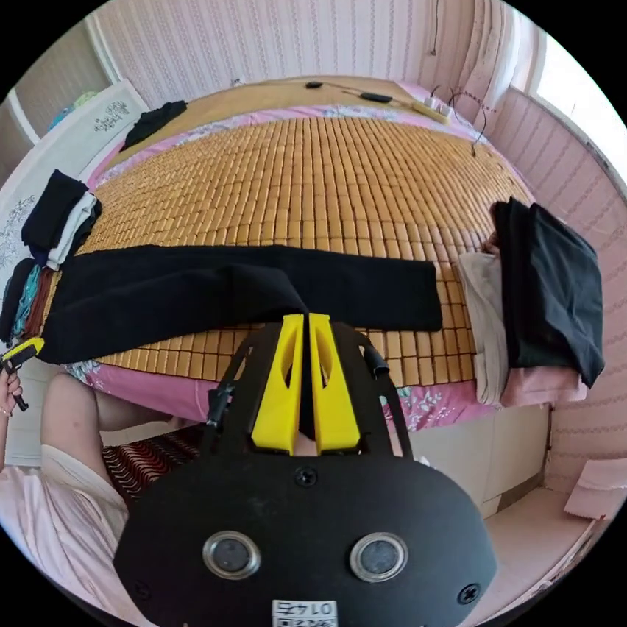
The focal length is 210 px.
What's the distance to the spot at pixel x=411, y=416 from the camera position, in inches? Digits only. 11.1
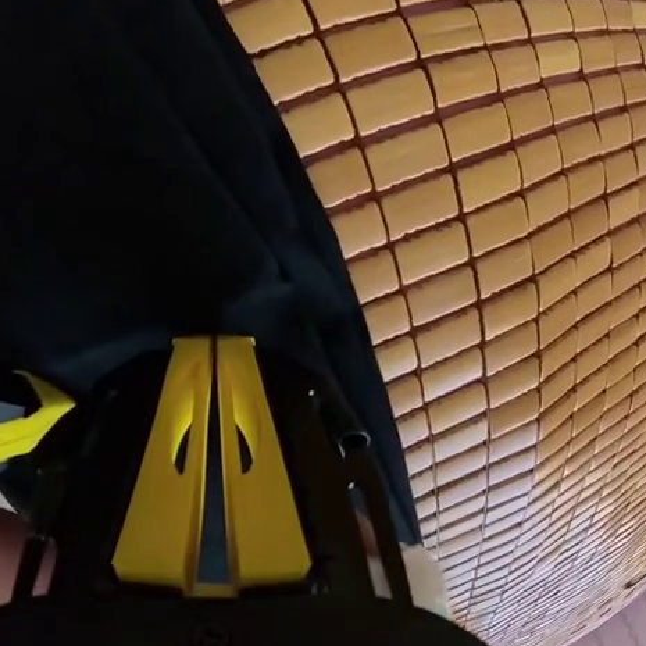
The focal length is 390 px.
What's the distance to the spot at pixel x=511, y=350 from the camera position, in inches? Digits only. 10.0
